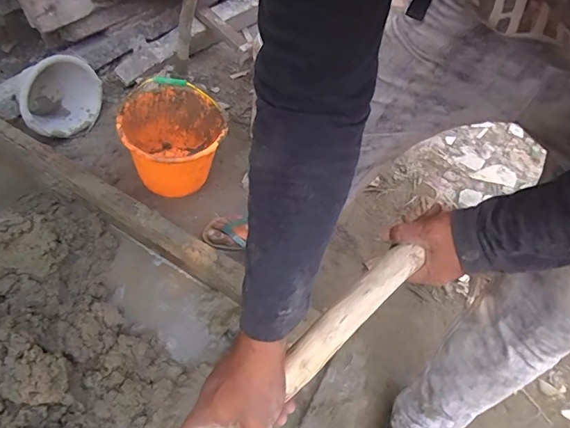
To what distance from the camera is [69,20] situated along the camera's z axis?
1343mm

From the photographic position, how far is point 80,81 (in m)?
1.304

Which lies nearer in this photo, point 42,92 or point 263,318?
point 263,318

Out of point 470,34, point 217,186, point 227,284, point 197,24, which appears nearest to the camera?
point 470,34

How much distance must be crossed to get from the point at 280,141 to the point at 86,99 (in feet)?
3.945

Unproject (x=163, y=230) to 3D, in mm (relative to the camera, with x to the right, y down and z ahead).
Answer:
(-295, 40, 973)

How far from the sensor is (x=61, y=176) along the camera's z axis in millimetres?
1018

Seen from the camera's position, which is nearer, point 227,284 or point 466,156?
point 227,284

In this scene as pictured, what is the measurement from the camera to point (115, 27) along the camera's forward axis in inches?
59.63

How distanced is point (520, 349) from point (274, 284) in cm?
43.4

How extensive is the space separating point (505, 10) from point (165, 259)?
0.873 meters

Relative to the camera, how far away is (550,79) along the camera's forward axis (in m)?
0.504

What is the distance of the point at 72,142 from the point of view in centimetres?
126.4

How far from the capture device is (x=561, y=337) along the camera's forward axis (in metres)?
0.562

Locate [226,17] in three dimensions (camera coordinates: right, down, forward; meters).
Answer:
(-0.245, -0.816, 1.661)

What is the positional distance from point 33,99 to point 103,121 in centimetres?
22.8

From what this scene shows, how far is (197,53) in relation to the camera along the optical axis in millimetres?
1629

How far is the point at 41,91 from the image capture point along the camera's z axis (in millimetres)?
1295

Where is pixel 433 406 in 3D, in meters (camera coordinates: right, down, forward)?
(0.262, 0.346, 0.797)

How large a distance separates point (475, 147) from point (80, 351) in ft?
4.748

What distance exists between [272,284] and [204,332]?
0.584m

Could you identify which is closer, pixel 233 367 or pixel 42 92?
pixel 233 367

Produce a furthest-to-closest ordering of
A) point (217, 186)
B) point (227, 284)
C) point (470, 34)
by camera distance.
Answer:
1. point (217, 186)
2. point (227, 284)
3. point (470, 34)
